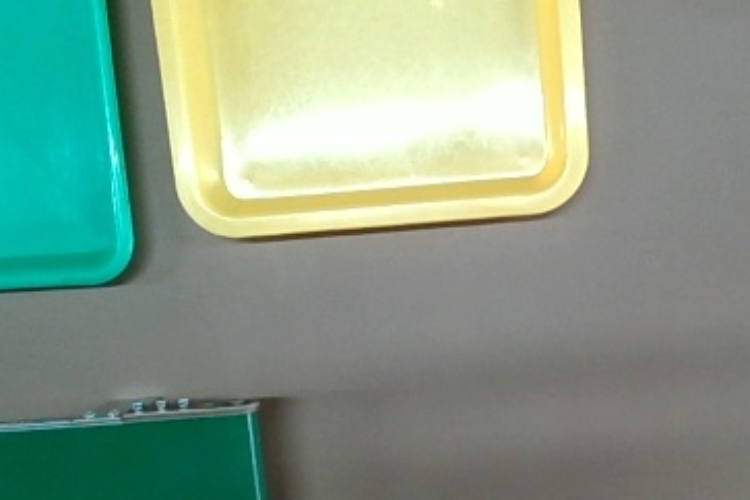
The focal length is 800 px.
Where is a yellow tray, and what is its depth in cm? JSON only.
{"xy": [366, 15], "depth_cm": 51.9}
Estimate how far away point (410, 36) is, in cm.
52.1
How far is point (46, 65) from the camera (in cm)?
52.3
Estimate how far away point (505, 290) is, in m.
0.55
